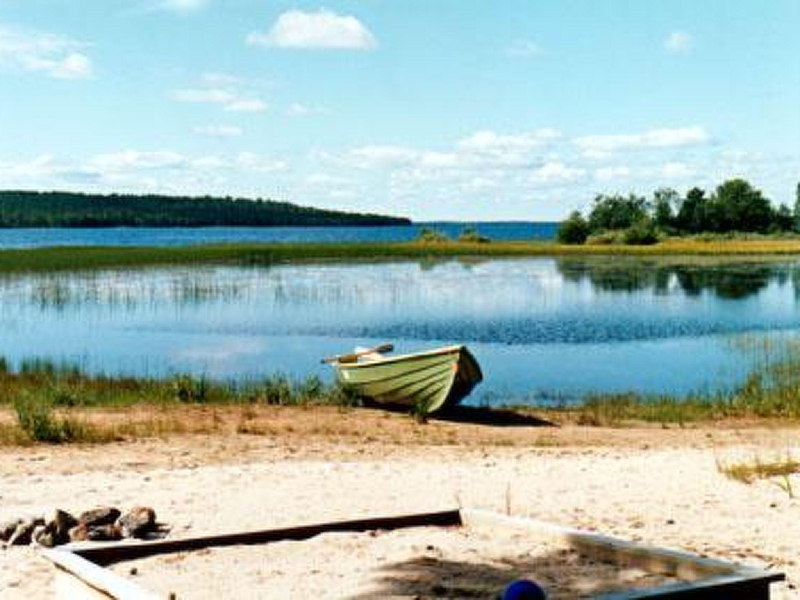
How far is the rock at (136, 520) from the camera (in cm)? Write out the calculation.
Edges: (116, 522), (156, 522)
Physical span ≈ 29.1 cm
Span in the image = 156 - 116 = 40 px
Focal length ≈ 1220 px
Distance from the camera = focal length * physical span / span in the image = 1220 * 29.1 / 40 = 887.5 cm
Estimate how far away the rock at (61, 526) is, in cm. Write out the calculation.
Edges: (61, 508), (61, 544)
Physical span ≈ 25.3 cm
Span in the image = 544 - 508 = 36 px
Distance from the camera = focal length * physical span / span in the image = 1220 * 25.3 / 36 = 857.4 cm
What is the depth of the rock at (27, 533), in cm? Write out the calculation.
Edges: (6, 545), (44, 519)
Physical span ≈ 33.0 cm
Span in the image = sqrt((44 - 6)^2 + (545 - 519)^2) = 46 px
Distance from the camera = focal length * physical span / span in the image = 1220 * 33.0 / 46 = 875.2 cm
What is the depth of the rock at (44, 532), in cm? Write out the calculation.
Edges: (30, 537), (58, 537)
Physical span ≈ 19.7 cm
Span in the image = 58 - 30 = 28 px
Distance from the camera = focal length * physical span / span in the image = 1220 * 19.7 / 28 = 858.4 cm
